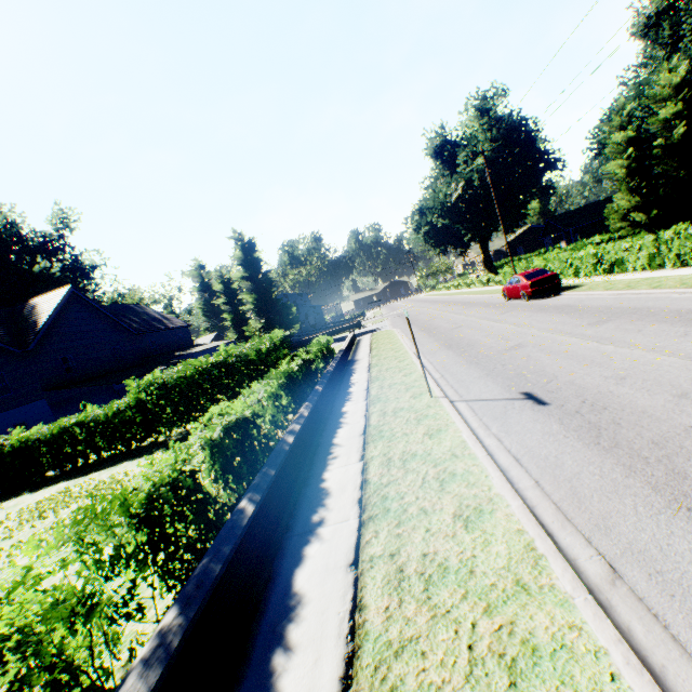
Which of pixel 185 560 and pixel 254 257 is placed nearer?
pixel 185 560

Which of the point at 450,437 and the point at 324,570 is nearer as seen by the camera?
the point at 324,570

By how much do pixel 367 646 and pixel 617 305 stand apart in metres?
14.3

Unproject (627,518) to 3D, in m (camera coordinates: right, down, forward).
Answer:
(2.97, 1.82, 3.65)

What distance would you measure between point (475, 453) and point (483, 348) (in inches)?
310

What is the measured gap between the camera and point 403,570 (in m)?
3.79

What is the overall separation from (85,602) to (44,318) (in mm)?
28913

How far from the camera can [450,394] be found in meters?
9.18

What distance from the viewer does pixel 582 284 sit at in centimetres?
1925

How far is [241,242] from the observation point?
41906 mm

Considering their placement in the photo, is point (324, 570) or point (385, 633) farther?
point (324, 570)

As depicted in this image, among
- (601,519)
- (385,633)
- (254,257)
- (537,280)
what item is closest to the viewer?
(385,633)

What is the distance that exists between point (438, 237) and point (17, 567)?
5503cm

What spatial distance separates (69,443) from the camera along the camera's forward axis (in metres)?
14.6

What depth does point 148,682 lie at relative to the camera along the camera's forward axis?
263 centimetres

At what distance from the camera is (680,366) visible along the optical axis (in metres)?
6.54

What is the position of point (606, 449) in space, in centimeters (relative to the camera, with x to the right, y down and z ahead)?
(366, 145, 487)

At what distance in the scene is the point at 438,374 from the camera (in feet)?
37.3

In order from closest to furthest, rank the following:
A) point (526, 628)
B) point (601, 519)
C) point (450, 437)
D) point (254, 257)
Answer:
point (526, 628)
point (601, 519)
point (450, 437)
point (254, 257)

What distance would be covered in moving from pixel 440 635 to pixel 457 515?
1554mm

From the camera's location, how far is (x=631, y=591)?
2.94 m

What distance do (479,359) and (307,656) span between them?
9.91 meters

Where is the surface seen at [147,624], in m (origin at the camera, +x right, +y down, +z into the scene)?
(-2.52, 3.54, 4.40)
